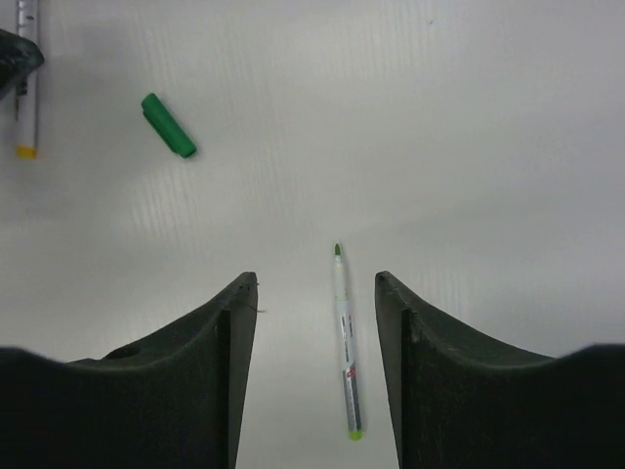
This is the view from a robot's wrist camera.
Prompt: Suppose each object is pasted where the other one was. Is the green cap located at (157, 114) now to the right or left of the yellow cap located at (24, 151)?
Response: Left

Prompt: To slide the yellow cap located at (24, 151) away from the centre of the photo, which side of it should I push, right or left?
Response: Right

